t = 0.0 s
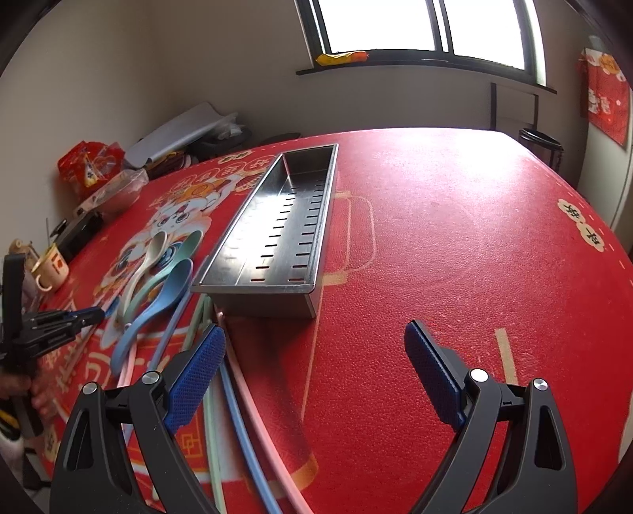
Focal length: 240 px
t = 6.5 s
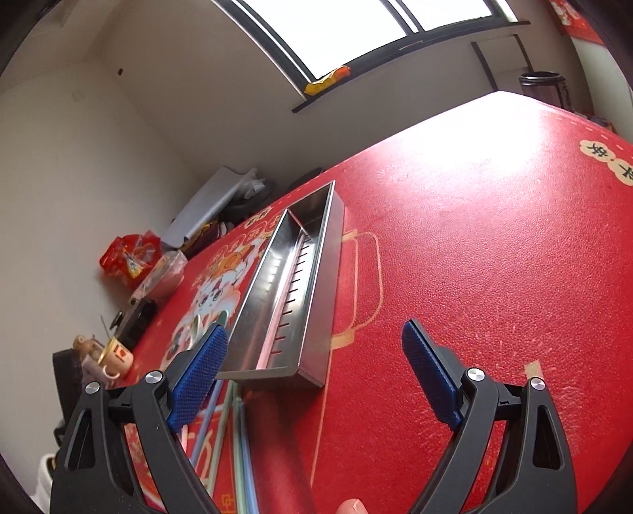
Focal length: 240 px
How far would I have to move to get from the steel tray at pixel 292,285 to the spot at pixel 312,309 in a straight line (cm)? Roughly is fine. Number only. 11
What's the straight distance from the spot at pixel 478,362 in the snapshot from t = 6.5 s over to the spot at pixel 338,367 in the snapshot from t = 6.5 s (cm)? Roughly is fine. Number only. 10
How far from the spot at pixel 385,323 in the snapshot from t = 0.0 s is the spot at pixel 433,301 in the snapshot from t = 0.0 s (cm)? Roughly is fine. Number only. 4
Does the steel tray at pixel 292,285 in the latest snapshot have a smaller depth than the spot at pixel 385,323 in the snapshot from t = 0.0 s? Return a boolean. false
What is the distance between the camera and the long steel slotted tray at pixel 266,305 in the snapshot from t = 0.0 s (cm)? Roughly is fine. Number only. 17
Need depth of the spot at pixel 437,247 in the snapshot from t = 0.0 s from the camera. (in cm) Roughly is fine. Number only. 20
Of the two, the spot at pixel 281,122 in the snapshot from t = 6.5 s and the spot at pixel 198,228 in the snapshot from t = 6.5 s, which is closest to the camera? spot at pixel 198,228 in the snapshot from t = 6.5 s
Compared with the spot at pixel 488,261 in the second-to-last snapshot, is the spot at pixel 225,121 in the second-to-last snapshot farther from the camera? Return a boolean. true
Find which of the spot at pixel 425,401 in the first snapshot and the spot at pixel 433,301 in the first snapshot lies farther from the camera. spot at pixel 433,301 in the first snapshot
